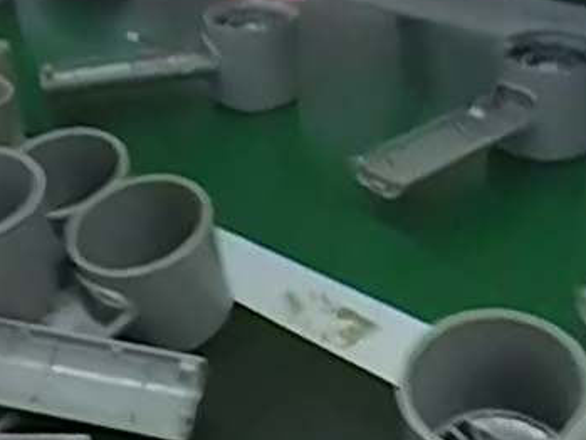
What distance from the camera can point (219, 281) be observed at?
38.7cm

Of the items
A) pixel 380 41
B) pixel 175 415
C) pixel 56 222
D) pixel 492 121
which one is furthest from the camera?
pixel 380 41

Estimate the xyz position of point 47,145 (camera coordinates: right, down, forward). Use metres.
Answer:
(-0.108, -0.033, 0.423)

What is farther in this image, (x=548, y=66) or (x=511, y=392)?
(x=548, y=66)

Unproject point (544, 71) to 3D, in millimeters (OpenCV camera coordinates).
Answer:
(133, -78, 517)

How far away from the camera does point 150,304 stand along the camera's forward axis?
367 mm

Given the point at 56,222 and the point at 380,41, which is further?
the point at 380,41

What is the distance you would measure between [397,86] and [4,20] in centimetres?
44.1

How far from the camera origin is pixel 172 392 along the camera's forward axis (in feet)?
1.118

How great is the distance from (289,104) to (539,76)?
5.96 inches

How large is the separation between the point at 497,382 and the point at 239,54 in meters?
0.276

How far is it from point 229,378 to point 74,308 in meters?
0.076

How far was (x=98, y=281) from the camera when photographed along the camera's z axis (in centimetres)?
37.1

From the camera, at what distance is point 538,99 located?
1.699 ft

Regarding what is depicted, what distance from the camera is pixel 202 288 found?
15.00 inches

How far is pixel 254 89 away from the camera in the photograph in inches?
22.28

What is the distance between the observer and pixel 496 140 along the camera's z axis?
504mm

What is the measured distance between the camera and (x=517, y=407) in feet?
1.147

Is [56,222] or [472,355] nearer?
[472,355]

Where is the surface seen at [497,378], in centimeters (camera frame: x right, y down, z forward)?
(7.2, 5.6, 34.7)

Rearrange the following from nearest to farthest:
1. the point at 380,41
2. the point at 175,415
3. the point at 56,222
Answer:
1. the point at 175,415
2. the point at 56,222
3. the point at 380,41

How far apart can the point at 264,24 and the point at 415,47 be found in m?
0.534

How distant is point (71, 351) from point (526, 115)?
0.920 feet
